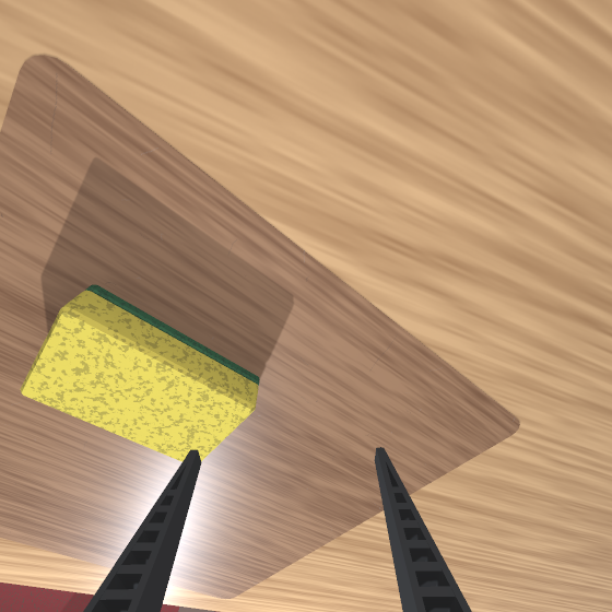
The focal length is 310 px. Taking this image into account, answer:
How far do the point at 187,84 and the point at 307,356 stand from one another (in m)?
0.15

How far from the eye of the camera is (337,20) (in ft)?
0.39

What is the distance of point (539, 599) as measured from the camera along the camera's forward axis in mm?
407

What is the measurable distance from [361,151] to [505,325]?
135 millimetres

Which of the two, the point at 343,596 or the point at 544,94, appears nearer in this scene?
the point at 544,94

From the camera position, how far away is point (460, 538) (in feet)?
1.06

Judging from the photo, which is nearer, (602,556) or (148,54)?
(148,54)

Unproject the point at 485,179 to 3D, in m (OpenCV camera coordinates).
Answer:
(0.085, -0.060, 0.148)

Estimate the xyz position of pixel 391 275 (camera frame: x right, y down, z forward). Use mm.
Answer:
(47, -17, 173)

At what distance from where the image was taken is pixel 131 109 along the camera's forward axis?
13.2 cm

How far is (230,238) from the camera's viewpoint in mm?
160

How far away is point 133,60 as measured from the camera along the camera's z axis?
4.88 inches

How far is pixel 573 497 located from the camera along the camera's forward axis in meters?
0.29

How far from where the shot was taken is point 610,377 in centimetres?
21.3

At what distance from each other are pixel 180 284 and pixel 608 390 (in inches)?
11.57

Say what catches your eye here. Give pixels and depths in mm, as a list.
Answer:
- sponge [139, 377]: 170 mm

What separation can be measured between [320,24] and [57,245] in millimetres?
159

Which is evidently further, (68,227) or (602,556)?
(602,556)
